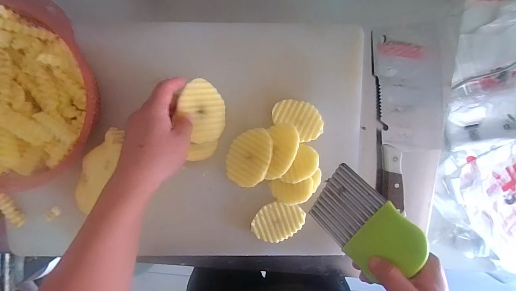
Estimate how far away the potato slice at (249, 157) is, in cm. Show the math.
Edge pixels: (249, 129), (249, 187)
True size ≈ 8.6 cm
Size in pixels = 187 − 129 = 58 px
Focal length ≈ 260 px
Depth = focal length × true size / size in pixels = 260 × 8.6 / 58 = 38.6 cm
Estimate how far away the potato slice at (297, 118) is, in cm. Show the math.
Edge pixels: (272, 120), (323, 121)
True size ≈ 7.7 cm
Size in pixels = √((323 − 272)² + (121 − 120)²) = 51 px
Depth = focal length × true size / size in pixels = 260 × 7.7 / 51 = 39.3 cm
